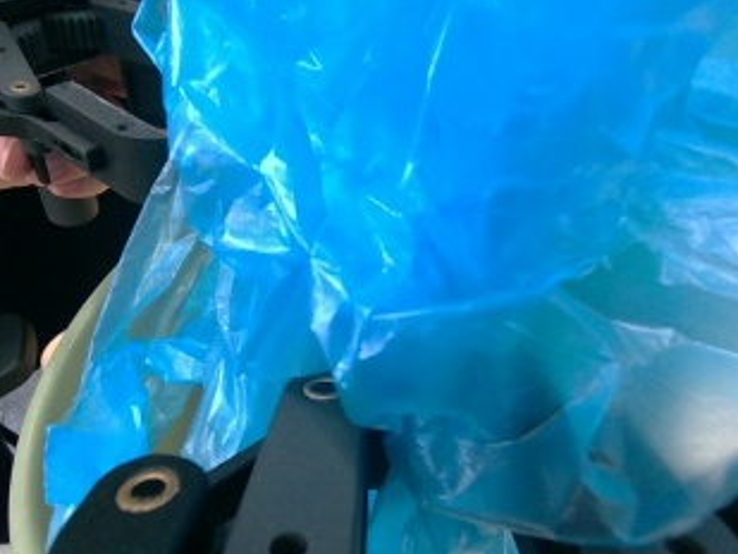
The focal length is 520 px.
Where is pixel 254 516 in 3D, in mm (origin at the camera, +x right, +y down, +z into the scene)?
(-13, 26, 57)

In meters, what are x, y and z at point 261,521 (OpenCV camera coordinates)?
(-0.012, 0.027, 0.056)

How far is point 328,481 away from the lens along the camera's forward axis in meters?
0.063

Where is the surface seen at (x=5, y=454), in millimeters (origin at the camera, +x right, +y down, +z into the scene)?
(-326, 160, 465)

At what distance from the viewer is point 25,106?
14.7 centimetres

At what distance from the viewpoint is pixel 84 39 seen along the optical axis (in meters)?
0.194

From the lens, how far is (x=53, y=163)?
18.6cm

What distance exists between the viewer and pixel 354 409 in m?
0.078

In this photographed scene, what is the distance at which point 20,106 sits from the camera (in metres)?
0.147

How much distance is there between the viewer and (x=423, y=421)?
77mm

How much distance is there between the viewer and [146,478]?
0.204 feet

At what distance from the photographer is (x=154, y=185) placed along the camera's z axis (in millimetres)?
142
